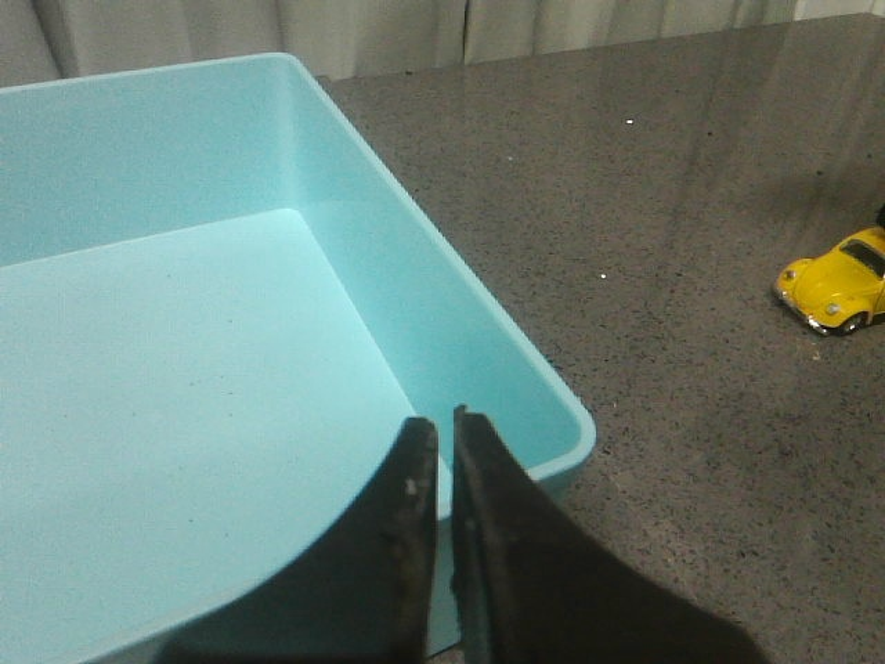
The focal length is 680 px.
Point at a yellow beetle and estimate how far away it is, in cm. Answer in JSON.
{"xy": [834, 289], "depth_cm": 38.6}
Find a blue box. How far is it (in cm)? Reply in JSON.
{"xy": [231, 303], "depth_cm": 37.4}
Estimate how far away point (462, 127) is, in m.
0.564
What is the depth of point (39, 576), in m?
0.256
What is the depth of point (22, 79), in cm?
51.5
